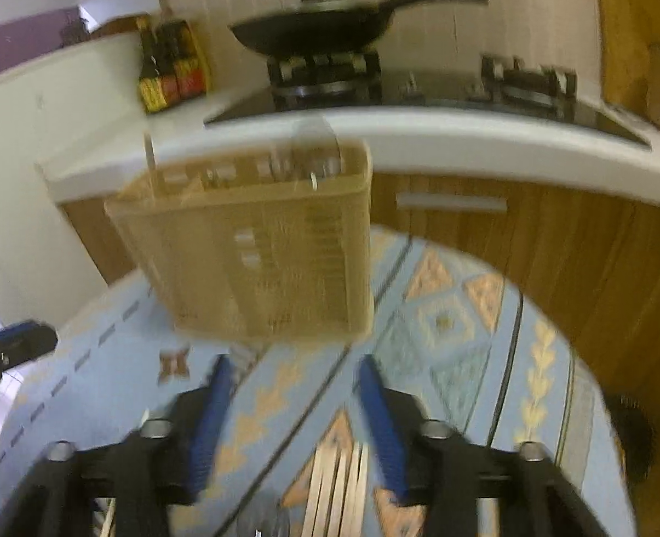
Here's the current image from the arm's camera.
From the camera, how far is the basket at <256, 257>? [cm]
Its depth is about 22.0 cm.
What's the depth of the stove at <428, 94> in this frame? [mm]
The stove at <428, 94> sits about 455 mm away.
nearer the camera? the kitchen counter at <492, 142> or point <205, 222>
Point <205, 222> is the nearer one.
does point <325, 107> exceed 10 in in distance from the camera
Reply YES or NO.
YES
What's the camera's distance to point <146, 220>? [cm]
Roughly 20.4 cm from the viewpoint.
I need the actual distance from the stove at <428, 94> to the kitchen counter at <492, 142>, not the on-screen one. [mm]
They're about 179 mm apart.
